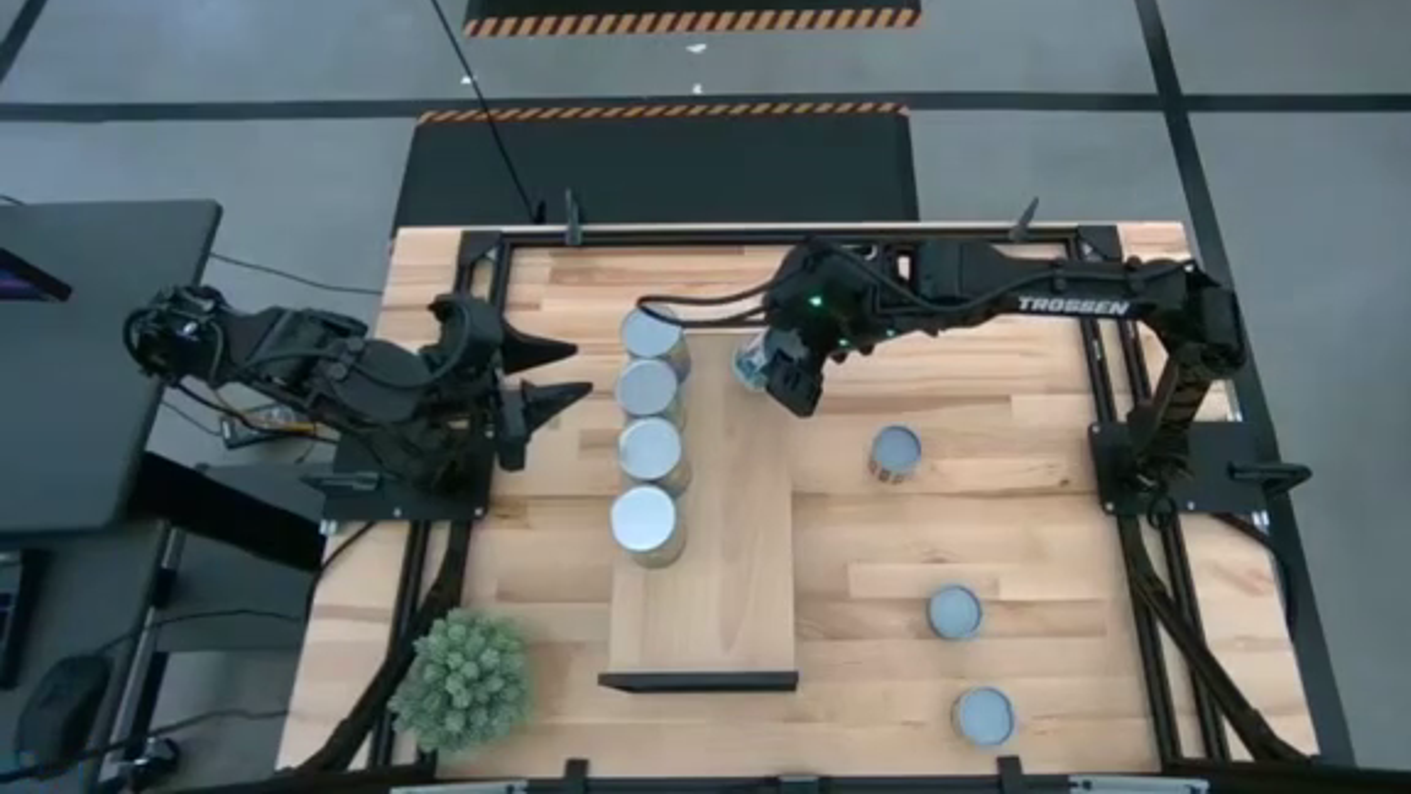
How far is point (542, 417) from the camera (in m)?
0.715
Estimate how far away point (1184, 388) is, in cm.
77.5
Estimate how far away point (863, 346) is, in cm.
76.0
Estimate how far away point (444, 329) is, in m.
0.676
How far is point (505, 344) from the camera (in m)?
0.738
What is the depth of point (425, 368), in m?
0.669
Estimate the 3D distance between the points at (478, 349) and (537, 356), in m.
0.108
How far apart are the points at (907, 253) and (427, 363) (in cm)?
43.3
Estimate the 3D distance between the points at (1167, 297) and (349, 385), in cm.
64.3
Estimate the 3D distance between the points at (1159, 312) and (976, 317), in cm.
14.8
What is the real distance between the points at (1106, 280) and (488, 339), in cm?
51.9
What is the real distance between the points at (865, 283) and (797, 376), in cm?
13.0
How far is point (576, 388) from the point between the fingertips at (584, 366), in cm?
3.9
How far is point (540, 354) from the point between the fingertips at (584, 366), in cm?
4.5
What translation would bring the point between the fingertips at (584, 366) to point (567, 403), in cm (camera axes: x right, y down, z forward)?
-0.8, 3.4, -3.1
